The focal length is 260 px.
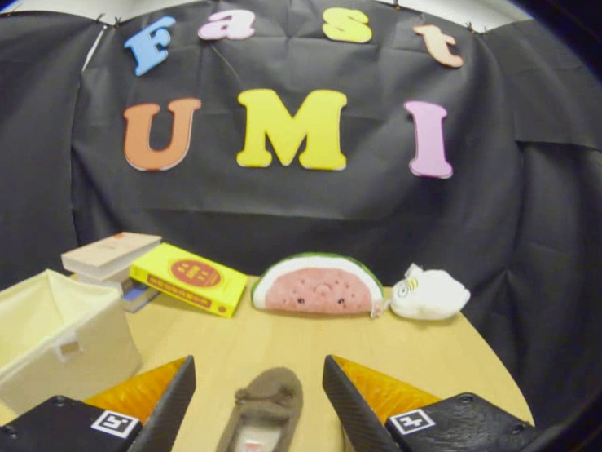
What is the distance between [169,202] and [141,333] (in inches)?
23.12

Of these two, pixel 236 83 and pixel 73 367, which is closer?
pixel 73 367

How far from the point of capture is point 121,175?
840mm

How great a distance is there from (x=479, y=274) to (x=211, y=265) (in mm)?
956

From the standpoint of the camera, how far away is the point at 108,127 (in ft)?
2.621

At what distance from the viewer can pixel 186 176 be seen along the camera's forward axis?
0.844 m

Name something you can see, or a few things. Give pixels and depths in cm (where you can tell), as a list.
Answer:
- watermelon-slice plush (318, 285): 56.0 cm
- white plush toy (428, 294): 53.3 cm
- brown slipper-like shoe (260, 427): 23.8 cm
- cream fabric storage box (45, 339)
- yellow book (190, 277): 55.7 cm
- wooden table (309, 336): 48.6 cm

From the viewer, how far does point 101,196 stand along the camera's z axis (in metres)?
0.837

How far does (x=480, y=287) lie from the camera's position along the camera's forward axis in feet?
2.673

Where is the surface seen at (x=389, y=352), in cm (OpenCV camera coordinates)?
(18.2, 27.4, 43.2)

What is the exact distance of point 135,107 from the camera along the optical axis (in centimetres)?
79.6

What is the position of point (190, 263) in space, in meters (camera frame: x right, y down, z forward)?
(-0.279, 0.109, 0.618)

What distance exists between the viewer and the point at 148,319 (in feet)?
1.527

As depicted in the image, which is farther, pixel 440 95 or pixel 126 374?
pixel 440 95

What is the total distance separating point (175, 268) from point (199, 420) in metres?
0.423

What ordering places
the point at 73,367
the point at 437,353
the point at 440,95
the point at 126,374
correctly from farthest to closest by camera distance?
the point at 440,95 > the point at 437,353 > the point at 126,374 > the point at 73,367

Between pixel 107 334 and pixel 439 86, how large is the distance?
3.962 ft

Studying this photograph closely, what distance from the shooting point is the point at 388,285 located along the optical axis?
0.896 meters
